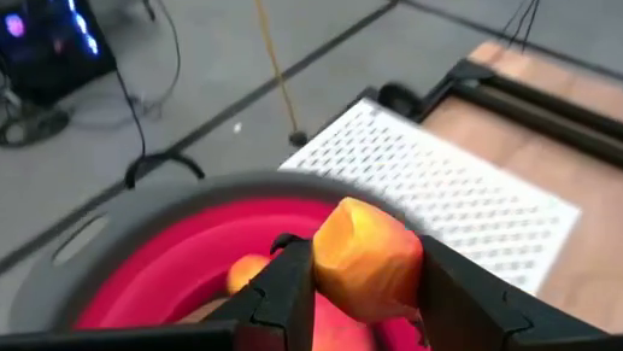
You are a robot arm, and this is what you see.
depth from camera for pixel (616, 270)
39.7cm

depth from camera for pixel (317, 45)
231.9cm

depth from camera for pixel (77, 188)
170.6cm

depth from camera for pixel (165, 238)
22.7cm

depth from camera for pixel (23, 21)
189.2cm

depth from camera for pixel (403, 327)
20.7cm

